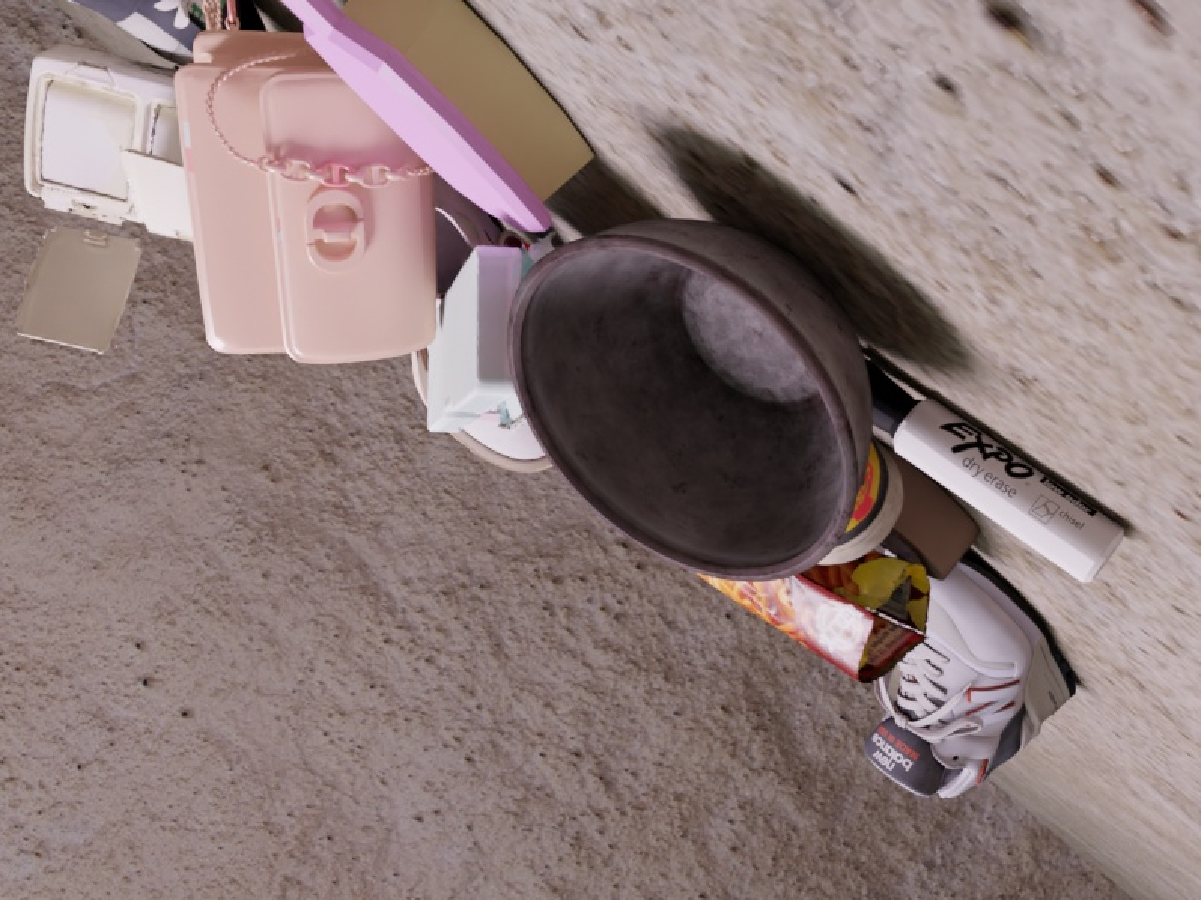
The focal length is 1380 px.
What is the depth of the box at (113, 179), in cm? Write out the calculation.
Endpoints: (113, 55), (99, 353)
Real size ≈ 18.1 cm
Size in the image = sqrt((113 - 99)^2 + (353 - 55)^2) = 298 px
Depth = focal length * real size / size in the image = 1380 * 18.1 / 298 = 83.8 cm
